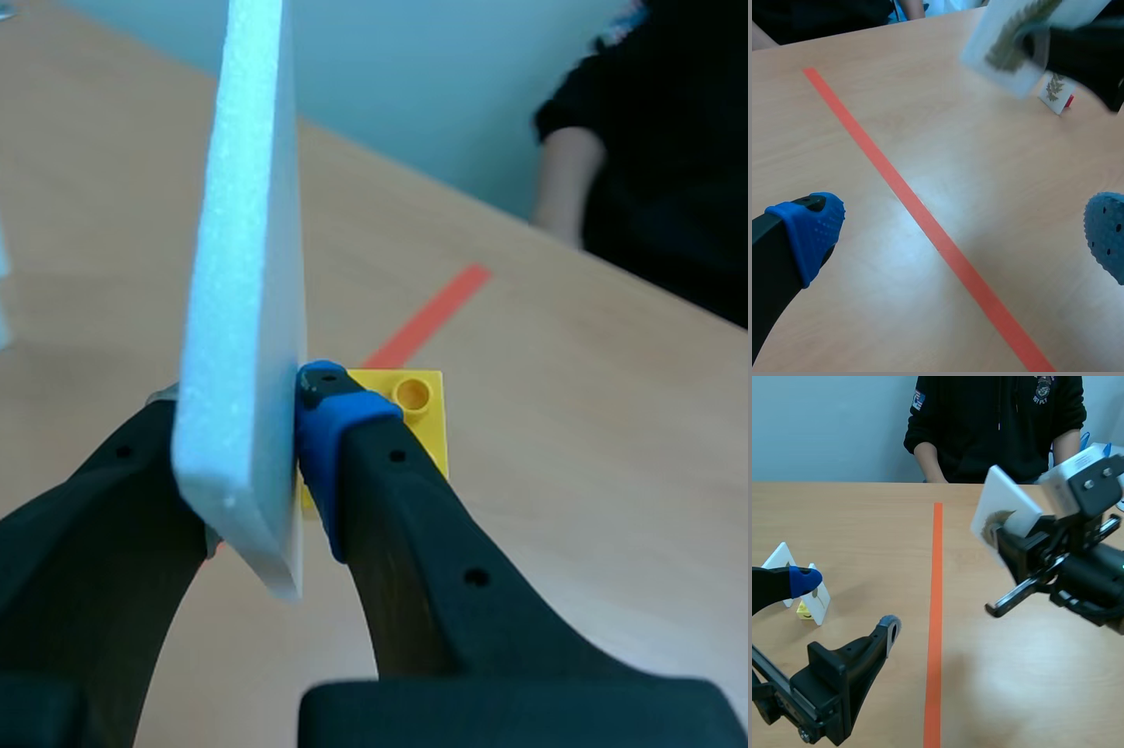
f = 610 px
The range offset of pixel [115, 202] beyond pixel [247, 178] is 16.4 in.
The range offset of pixel [727, 53] beyond the card located at [243, 265] is 21.6 in.
The range offset of pixel [380, 403] beyond pixel [433, 514] is 1.1 in.
